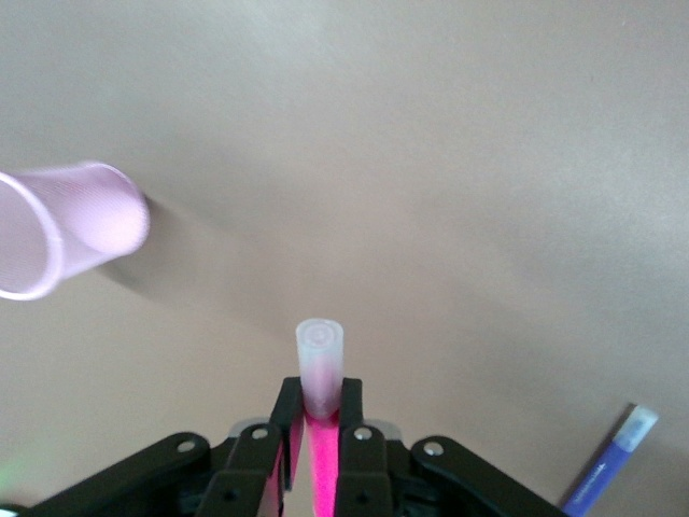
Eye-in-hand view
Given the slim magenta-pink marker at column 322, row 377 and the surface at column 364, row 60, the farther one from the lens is the surface at column 364, row 60.
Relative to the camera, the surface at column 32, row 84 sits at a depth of 34.0 cm.
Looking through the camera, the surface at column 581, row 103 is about 27.0 cm away.
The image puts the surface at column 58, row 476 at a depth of 48.6 cm.
